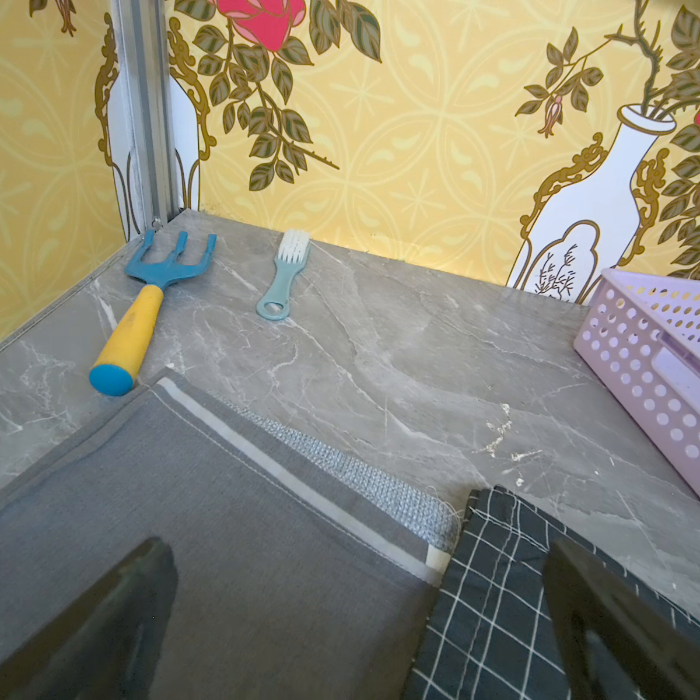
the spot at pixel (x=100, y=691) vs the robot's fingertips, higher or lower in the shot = lower
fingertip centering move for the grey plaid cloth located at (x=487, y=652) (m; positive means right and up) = [+0.059, -0.102]
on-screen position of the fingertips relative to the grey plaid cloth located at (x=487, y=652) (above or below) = above
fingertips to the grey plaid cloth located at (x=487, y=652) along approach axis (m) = 0.032
